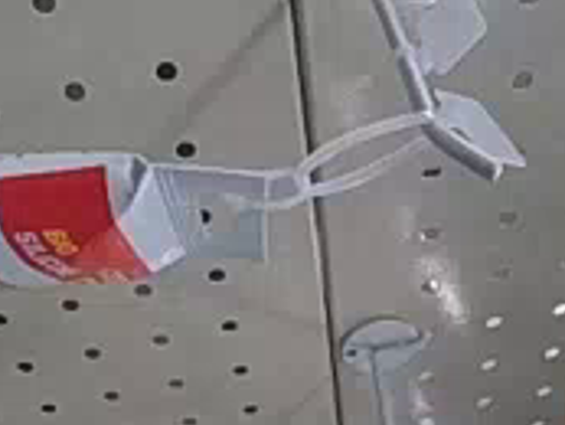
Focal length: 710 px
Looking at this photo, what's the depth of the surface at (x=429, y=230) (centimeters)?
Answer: 27.7 centimeters
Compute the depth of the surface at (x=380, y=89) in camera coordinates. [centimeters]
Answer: 23.2 centimeters
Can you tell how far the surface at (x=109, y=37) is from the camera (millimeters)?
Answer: 205 millimeters
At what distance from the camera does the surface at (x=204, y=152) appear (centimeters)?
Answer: 23.5 centimeters
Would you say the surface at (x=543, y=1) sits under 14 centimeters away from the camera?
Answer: no
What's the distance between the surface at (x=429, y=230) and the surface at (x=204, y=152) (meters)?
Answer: 0.095 meters
